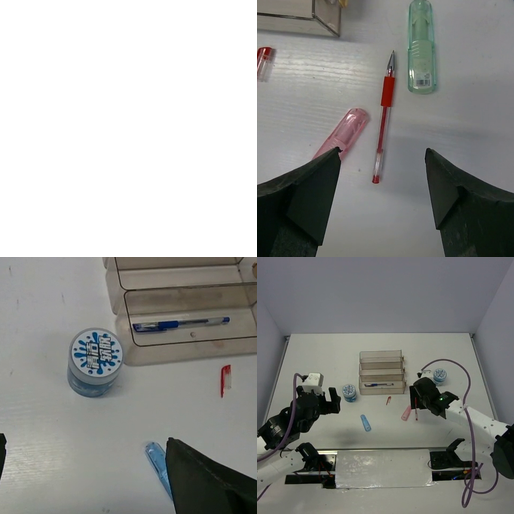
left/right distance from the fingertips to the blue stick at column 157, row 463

83 millimetres to the right

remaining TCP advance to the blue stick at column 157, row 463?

101 millimetres

